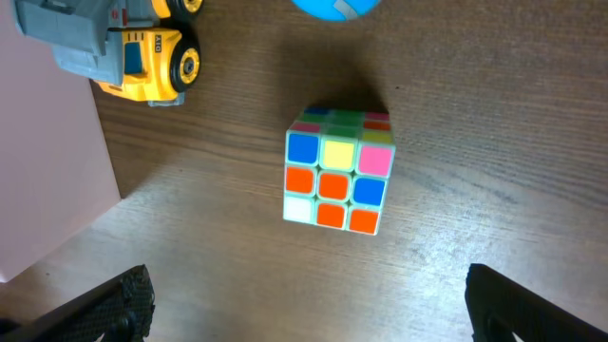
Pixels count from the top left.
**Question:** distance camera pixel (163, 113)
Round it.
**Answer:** About 0.24 m.

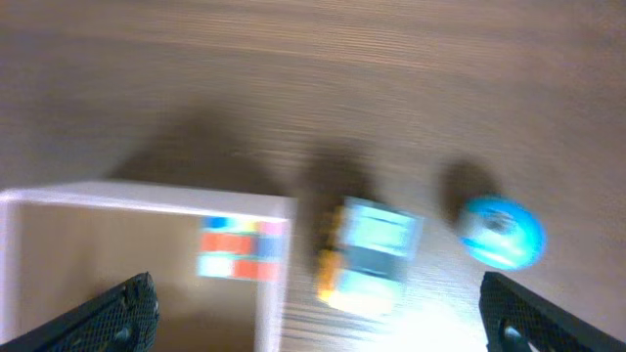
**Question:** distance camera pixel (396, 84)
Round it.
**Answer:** About 0.30 m.

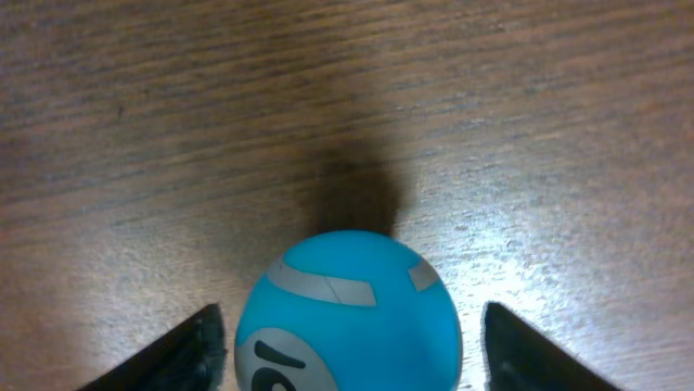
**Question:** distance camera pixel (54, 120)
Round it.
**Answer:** About 0.10 m.

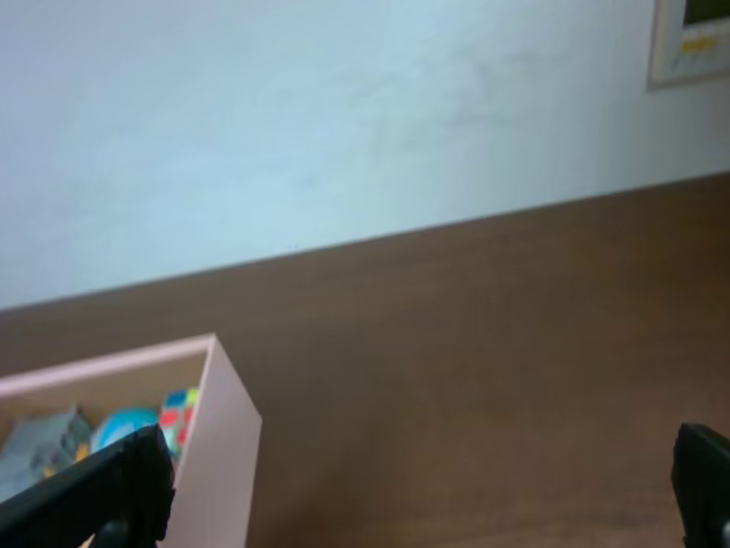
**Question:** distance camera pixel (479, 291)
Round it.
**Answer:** About 0.53 m.

